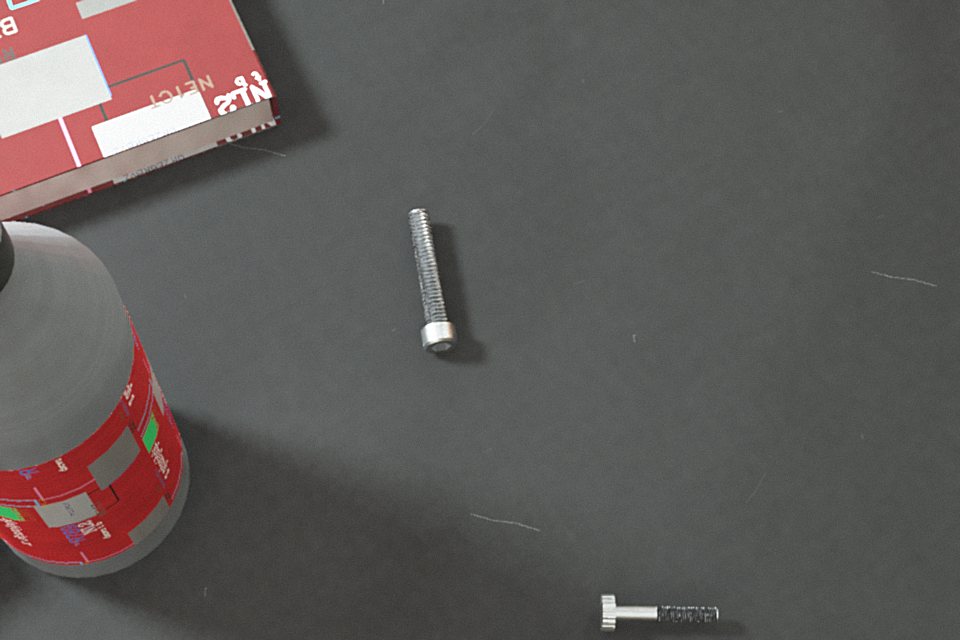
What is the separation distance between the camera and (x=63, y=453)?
44.0 centimetres

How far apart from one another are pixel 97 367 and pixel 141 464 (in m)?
0.065

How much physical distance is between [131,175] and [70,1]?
0.073 m

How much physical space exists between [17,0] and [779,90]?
296 millimetres

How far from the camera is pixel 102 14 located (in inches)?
23.90

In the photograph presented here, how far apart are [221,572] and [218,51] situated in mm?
198

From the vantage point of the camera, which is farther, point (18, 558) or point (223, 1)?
point (223, 1)

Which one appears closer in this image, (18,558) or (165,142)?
(18,558)

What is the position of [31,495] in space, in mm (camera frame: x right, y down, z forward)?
(-129, 51, 458)

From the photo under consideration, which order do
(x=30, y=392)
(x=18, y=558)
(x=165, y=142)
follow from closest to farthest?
(x=30, y=392)
(x=18, y=558)
(x=165, y=142)

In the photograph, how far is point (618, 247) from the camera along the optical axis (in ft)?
1.939

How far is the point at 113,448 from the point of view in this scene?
18.14 inches

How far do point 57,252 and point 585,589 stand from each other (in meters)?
0.213

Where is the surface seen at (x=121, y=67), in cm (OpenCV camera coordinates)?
(-13.4, -9.5, 59.7)

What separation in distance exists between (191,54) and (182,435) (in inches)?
5.79

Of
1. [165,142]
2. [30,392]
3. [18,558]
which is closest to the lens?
[30,392]

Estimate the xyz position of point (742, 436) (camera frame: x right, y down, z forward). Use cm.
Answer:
(9.2, 4.1, 56.0)

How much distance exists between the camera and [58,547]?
1.651ft

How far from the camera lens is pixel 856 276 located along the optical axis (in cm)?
58.7

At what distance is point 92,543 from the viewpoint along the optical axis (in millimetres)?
505

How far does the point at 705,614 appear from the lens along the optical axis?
0.524 meters

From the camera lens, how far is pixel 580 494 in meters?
0.550
